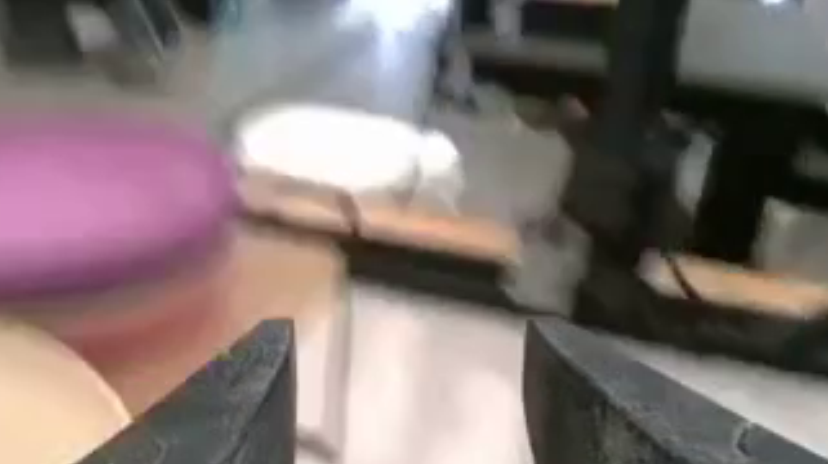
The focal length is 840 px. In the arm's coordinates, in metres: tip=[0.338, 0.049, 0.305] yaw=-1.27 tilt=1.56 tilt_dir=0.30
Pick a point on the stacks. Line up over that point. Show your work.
Stacks: pixel (9, 207)
Spot straight below the gripper: below the image
Gap right in the image: about -0.160 m
Gap up in the image: about 0.270 m
Image right, in the arm's axes = (cos(yaw), sin(yaw)) = (cos(-1.27), sin(-1.27)) = (0.296, -0.955)
Image up, in the arm's axes = (-sin(yaw), cos(yaw)) = (0.955, 0.296)
Move = gap right * image right + gap up * image up = -0.160 * (0.296, -0.955) + 0.270 * (0.955, 0.296) = (0.210, 0.233) m
Goal = tip + move = (0.338, 0.049) + (0.210, 0.233) = (0.548, 0.282) m
Distance to move = sqrt(0.210^2 + 0.233^2) = 0.314 m
Lined up before moving (within 0.02 m)? 0.314 >= 0.02, so no
